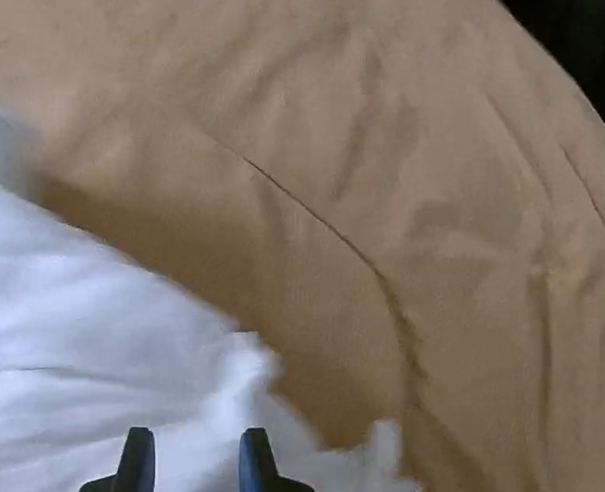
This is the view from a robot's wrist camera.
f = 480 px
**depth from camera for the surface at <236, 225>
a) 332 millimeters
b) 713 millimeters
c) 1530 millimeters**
a

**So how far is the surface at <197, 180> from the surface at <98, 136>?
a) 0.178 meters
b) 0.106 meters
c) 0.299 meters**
b

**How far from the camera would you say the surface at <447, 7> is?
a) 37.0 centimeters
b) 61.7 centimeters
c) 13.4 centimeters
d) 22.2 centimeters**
b

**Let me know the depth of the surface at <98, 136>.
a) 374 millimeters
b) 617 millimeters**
a

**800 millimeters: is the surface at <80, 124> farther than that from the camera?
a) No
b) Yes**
a

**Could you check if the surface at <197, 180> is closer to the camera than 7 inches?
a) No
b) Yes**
a

